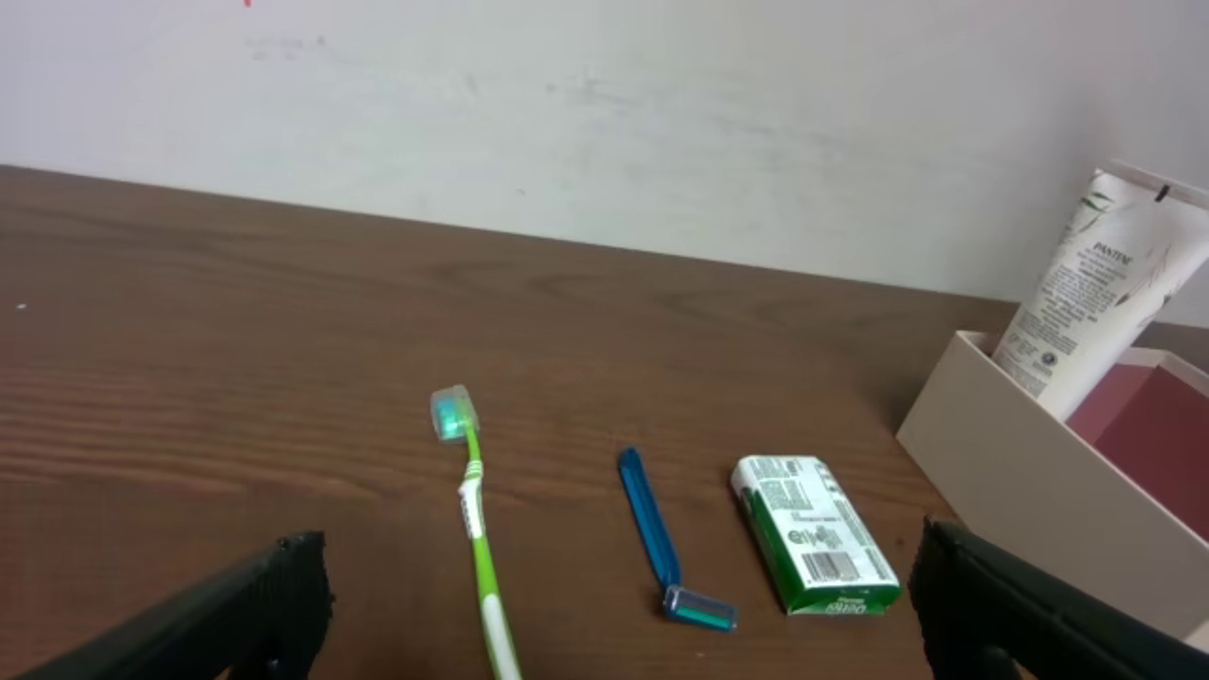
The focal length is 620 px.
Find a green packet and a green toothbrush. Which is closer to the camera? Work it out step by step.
Green packet: at (824, 560), depth ≈ 29.2 cm
Green toothbrush: at (456, 422), depth ≈ 34.5 cm
Comparison: 29.2 < 34.5
Closer: green packet
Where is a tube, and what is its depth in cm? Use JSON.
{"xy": [1130, 252], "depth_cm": 30.4}
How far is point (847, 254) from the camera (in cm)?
66.4
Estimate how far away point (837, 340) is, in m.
0.551
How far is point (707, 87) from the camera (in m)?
0.547
